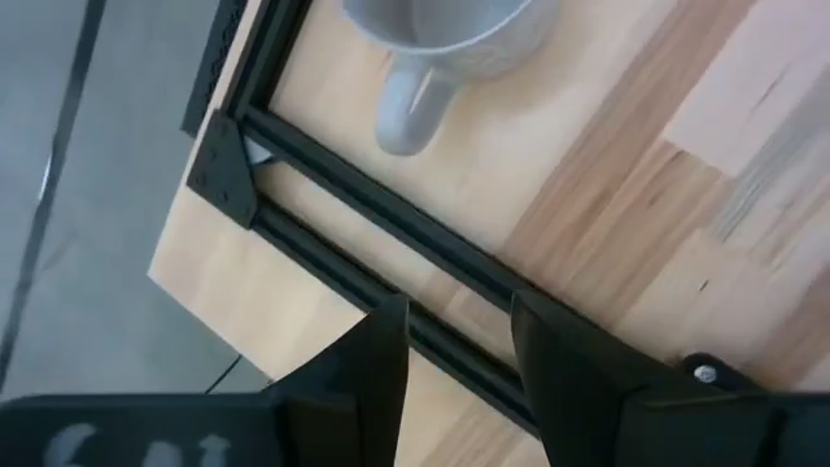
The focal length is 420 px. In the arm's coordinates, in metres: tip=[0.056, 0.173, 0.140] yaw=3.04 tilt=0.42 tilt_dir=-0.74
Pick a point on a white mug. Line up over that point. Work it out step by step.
White mug: at (471, 43)
Spot straight below the gripper: (524, 244)
Gap right in the image: about -0.011 m
Gap up in the image: about 0.088 m
Image right, in the arm's axes = (cos(yaw), sin(yaw)) = (cos(3.04), sin(3.04)) = (-0.995, 0.101)
Image up, in the arm's axes = (-sin(yaw), cos(yaw)) = (-0.101, -0.995)
Move = gap right * image right + gap up * image up = -0.011 * (-0.995, 0.101) + 0.088 * (-0.101, -0.995) = (0.002, -0.089) m
Goal = tip + move = (0.056, 0.173) + (0.002, -0.089) = (0.058, 0.084) m
Distance to move = sqrt(0.002^2 + (-0.089)^2) = 0.089 m
Lined up to begin with (within 0.02 m)? 0.089 >= 0.02, so no
